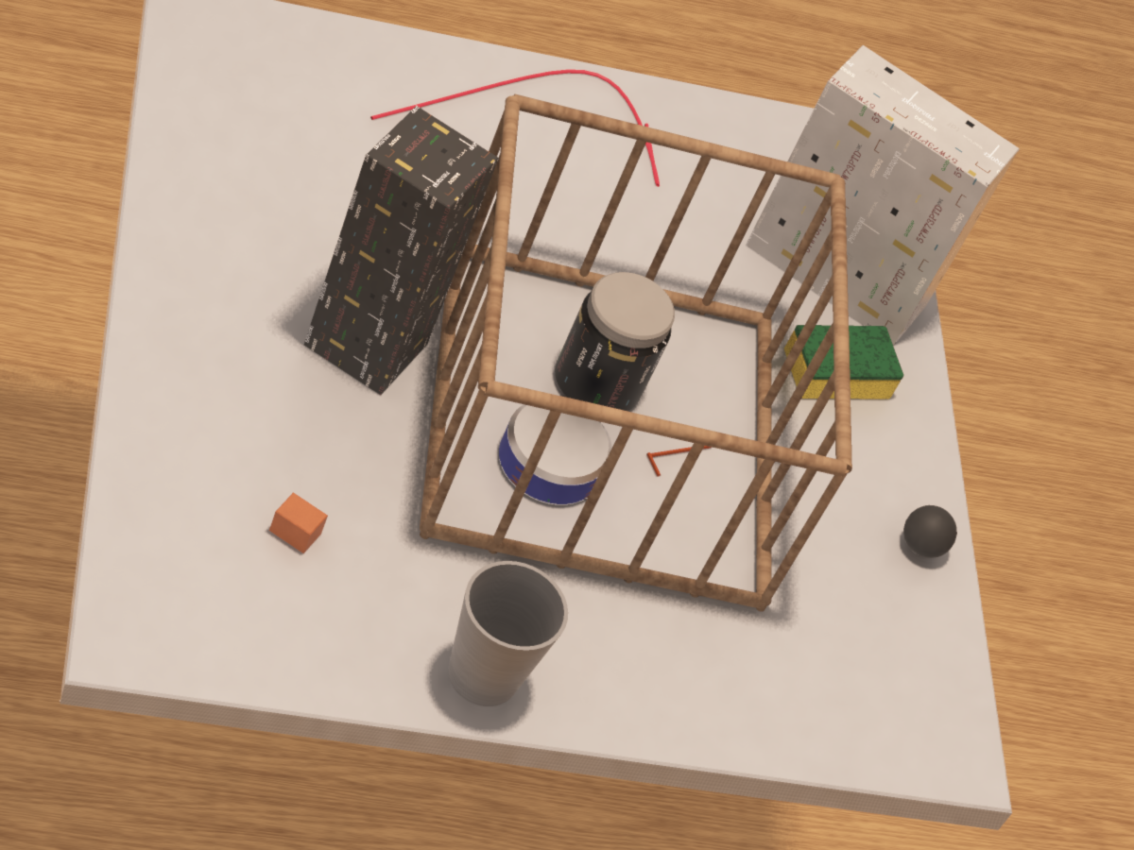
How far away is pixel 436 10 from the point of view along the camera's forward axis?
144.32 inches

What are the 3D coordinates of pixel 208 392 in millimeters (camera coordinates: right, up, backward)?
(-276, 25, -2011)

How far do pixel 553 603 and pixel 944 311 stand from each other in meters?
1.810

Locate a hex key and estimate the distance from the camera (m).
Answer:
(666,452), 2.101 m

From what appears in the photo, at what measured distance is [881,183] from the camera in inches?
85.02

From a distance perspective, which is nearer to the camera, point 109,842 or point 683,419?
point 683,419

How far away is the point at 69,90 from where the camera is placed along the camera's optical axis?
3.372m

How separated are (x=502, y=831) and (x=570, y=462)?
0.947 m

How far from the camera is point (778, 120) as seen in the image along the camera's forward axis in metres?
2.394

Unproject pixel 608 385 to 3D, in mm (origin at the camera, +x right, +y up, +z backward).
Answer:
(33, 31, -2075)

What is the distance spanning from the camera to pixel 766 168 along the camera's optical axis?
207.4 centimetres

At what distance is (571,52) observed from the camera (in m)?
3.692

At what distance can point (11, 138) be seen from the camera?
3293mm

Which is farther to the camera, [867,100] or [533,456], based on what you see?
[867,100]

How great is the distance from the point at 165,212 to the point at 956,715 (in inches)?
29.40

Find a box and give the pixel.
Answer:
[890,186]

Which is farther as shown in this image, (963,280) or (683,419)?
(963,280)

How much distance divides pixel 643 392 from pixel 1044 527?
1.400 metres

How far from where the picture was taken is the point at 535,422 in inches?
80.28
